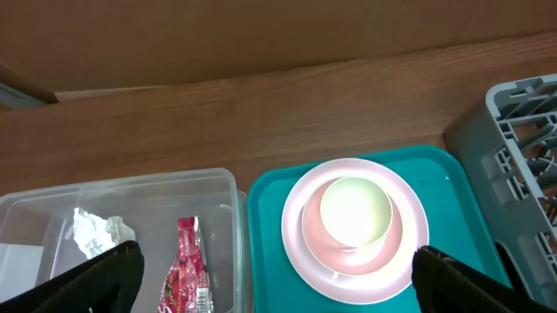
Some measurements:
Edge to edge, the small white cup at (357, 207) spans 7.4 centimetres.
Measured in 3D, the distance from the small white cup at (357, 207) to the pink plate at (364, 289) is 11.7 centimetres.
